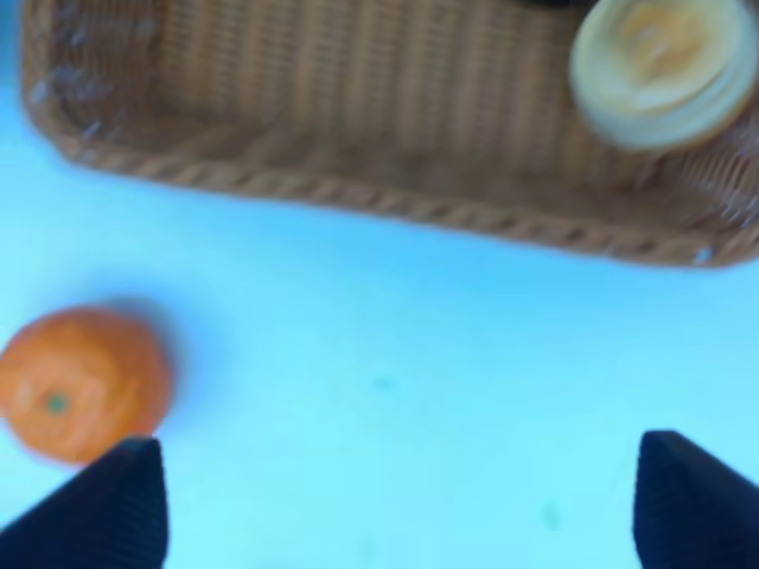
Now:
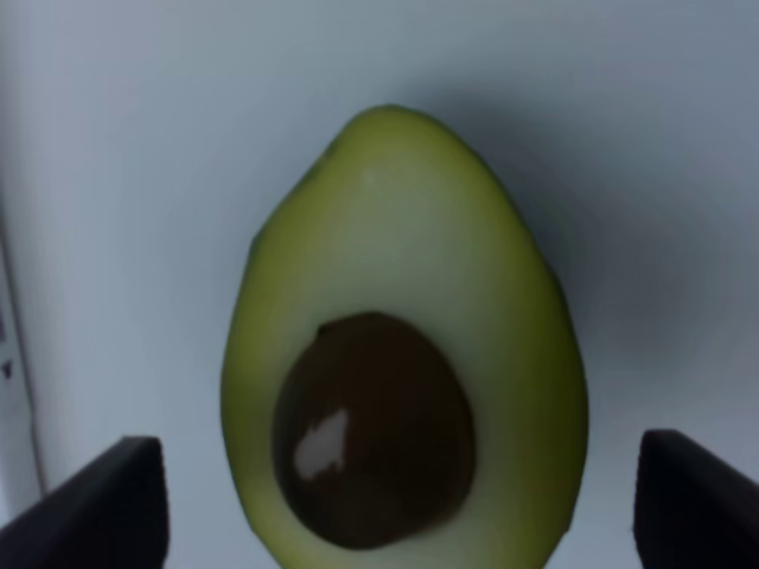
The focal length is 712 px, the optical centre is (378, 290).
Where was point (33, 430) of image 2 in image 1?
out of view
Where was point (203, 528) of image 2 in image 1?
out of view
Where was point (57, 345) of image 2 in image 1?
out of view
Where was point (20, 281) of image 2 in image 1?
out of view
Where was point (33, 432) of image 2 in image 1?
out of view
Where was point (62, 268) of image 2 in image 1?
out of view
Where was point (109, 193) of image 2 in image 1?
out of view
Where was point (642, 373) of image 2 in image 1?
out of view
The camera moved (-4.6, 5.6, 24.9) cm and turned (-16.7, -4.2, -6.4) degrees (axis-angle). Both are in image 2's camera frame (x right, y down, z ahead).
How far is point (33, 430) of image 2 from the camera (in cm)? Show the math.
In image 1: out of view, so can't triangulate
Depth by eye ≈ 17.5 cm
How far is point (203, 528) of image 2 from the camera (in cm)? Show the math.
In image 1: out of view, so can't triangulate
Depth by eye ≈ 18.0 cm
